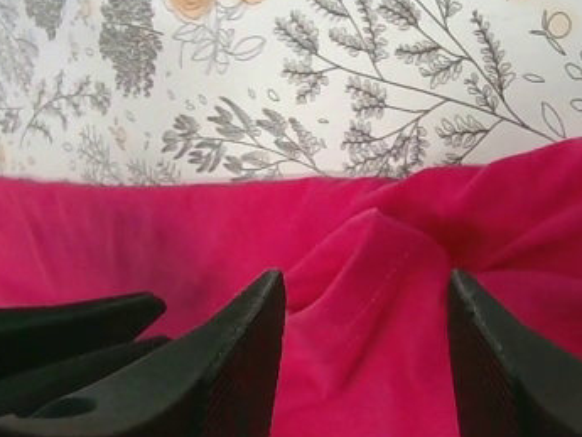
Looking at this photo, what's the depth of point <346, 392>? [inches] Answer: 9.0 inches
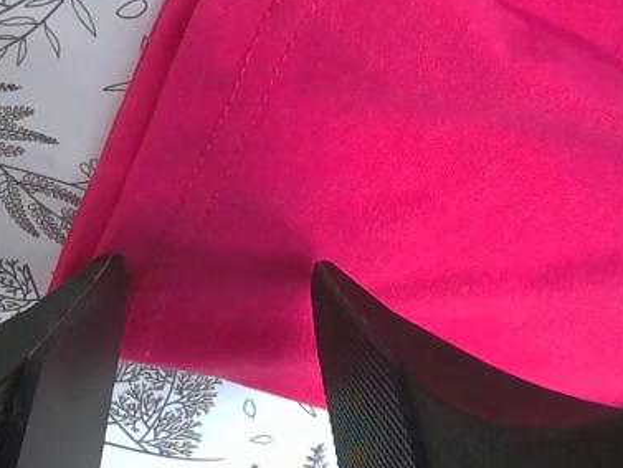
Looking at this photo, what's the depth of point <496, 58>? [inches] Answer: 5.7 inches
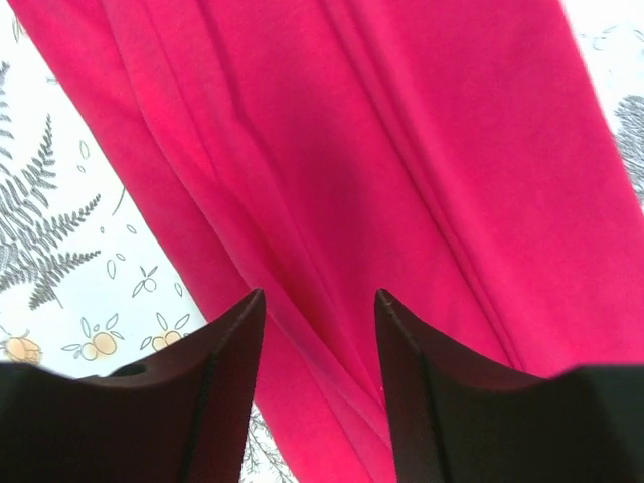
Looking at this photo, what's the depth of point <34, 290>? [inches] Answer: 7.9 inches
